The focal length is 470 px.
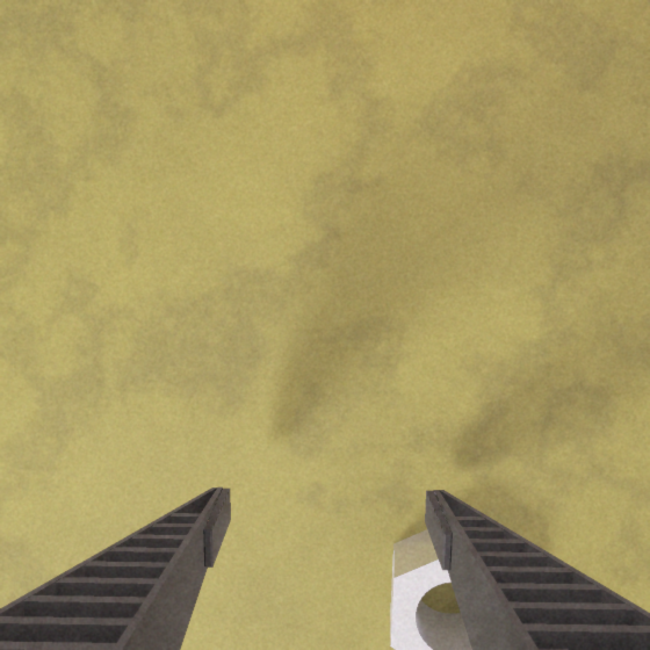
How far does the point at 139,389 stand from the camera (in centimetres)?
17.5

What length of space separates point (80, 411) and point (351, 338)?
0.107 metres

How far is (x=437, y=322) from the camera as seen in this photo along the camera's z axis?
0.158 meters

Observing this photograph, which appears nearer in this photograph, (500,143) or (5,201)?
(500,143)

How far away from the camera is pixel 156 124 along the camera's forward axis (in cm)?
16.7

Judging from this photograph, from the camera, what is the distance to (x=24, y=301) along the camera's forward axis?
179mm

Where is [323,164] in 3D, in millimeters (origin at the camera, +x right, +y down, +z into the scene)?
(-1, -55, 160)

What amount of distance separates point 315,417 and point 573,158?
0.394 ft

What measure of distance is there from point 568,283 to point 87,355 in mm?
172

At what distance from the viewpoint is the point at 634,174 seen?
14.7cm

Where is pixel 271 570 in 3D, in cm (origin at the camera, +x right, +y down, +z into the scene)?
(-2.0, 9.0, 17.2)

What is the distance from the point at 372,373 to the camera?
0.162 meters

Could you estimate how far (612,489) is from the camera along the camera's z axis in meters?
0.154

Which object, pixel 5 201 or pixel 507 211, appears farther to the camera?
pixel 5 201

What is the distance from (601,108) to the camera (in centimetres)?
14.7

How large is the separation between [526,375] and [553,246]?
0.043 m
